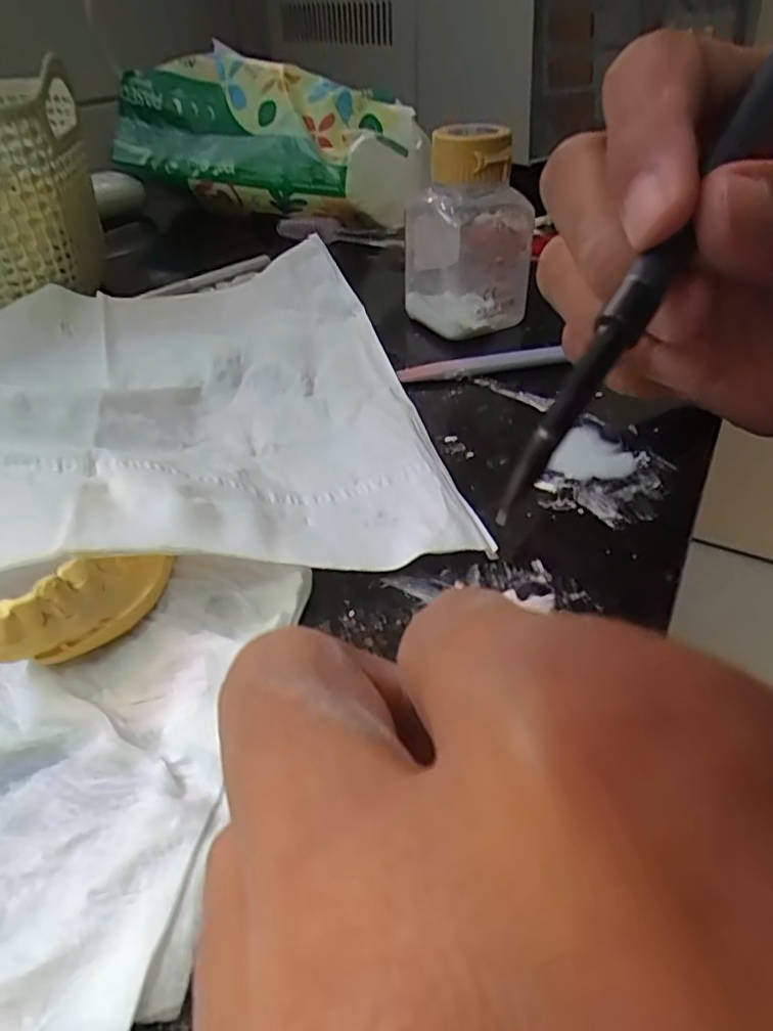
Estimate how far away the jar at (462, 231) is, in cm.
25.2
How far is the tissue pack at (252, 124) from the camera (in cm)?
38.3
